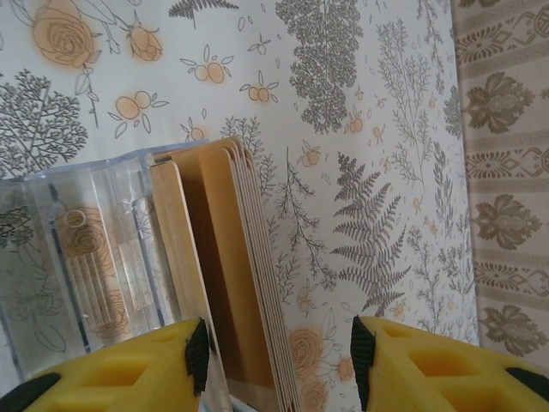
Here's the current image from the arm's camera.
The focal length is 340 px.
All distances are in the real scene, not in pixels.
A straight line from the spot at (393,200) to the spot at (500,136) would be 0.182 m long.
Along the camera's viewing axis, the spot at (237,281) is 0.102 m out.
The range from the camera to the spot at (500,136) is 0.387 m.
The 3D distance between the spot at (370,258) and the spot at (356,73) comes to 0.163 m.
